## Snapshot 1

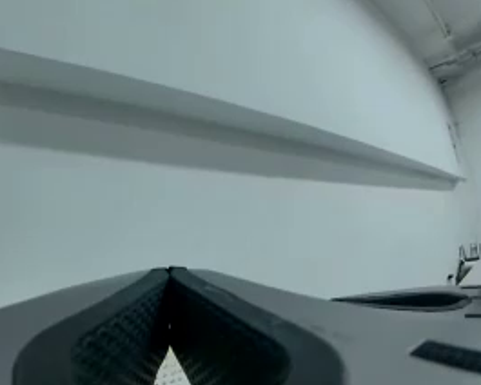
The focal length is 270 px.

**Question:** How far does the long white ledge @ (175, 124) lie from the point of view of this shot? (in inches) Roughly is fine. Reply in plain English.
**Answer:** The distance from the camera to the long white ledge @ (175, 124) is 30 in.

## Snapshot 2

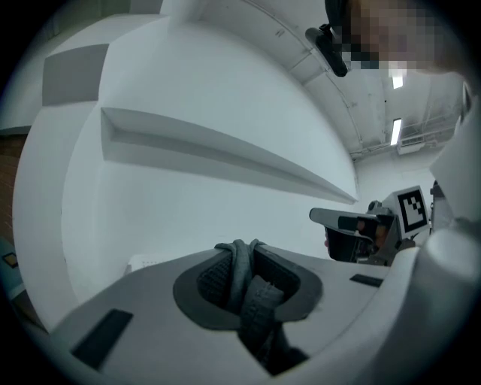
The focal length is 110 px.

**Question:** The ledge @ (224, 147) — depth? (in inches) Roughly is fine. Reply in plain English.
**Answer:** The camera sees the ledge @ (224, 147) at a depth of 21 in.

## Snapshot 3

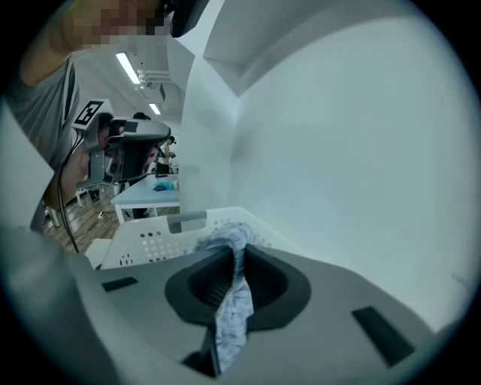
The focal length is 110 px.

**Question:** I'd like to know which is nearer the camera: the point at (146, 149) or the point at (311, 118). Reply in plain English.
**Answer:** From the camera's viewpoint, the closer of the point at (146, 149) and the point at (311, 118) is the point at (311, 118).

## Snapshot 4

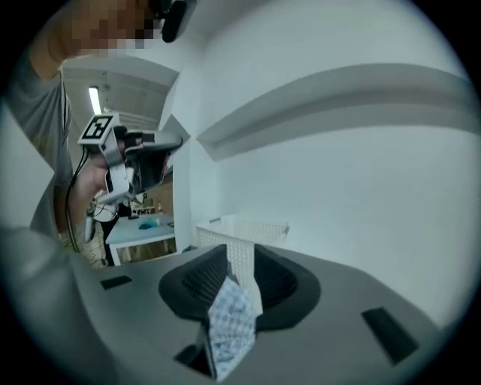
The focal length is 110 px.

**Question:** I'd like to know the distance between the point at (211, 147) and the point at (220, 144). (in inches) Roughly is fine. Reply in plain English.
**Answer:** The Euclidean distance from the point at (211, 147) to the point at (220, 144) measures 3 in.

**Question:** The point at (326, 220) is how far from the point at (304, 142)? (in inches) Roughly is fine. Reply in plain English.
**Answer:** Taking depth into account, the point at (304, 142) and the point at (326, 220) are 13 in apart.

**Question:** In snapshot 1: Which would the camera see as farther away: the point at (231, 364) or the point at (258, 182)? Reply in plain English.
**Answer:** Of the two, the point at (231, 364) and the point at (258, 182), the farther is the point at (258, 182).

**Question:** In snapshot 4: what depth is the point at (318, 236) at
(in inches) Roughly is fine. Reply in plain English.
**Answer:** The distance between the lens and the point at (318, 236) is 15 in.

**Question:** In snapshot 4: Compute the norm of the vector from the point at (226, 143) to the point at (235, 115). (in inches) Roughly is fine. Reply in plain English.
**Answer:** The point at (226, 143) and the point at (235, 115) sit about 9 in from each other.

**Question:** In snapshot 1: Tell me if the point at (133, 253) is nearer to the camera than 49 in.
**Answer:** yes

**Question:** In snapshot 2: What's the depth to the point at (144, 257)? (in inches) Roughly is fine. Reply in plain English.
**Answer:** The depth at the point at (144, 257) is 13 in.

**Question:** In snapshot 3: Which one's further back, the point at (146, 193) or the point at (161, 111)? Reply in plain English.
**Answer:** Between the point at (161, 111) and the point at (146, 193), the one that lies farther from the camera is the point at (161, 111).

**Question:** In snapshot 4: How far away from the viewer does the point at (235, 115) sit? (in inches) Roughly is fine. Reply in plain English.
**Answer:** Judging by eye, the point at (235, 115) is 20 in from the camera.

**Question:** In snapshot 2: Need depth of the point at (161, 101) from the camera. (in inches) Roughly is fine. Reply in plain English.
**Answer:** Relative to the camera, the point at (161, 101) sits at a depth of 12 in.

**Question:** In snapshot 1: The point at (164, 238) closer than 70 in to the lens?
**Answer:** yes

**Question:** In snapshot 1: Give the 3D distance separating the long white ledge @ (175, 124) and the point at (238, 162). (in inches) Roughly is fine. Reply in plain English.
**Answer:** The long white ledge @ (175, 124) and the point at (238, 162) are 10 in apart.

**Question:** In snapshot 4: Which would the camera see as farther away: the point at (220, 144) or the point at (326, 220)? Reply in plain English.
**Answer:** Given the point at (220, 144) and the point at (326, 220), the farther one from the lens is the point at (220, 144).

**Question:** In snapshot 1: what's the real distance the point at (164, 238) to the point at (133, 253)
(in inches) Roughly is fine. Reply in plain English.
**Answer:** The distance from the point at (164, 238) to the point at (133, 253) is 4 in.

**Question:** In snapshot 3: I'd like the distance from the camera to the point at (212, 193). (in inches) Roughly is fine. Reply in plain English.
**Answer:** Seen from the camera, the point at (212, 193) lies at a depth of 18 in.

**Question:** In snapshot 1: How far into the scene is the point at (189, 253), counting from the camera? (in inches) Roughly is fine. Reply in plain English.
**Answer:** The point at (189, 253) sits 29 in from the camera.

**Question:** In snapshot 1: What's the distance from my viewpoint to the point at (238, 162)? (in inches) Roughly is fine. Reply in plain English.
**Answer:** The range from the camera to the point at (238, 162) is 36 in.

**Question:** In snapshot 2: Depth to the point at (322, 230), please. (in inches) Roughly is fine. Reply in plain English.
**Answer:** Measured from the camera, the point at (322, 230) is 45 in away.

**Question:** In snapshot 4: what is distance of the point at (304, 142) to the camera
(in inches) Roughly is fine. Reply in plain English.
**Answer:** Judging by eye, the point at (304, 142) is 16 in from the camera.

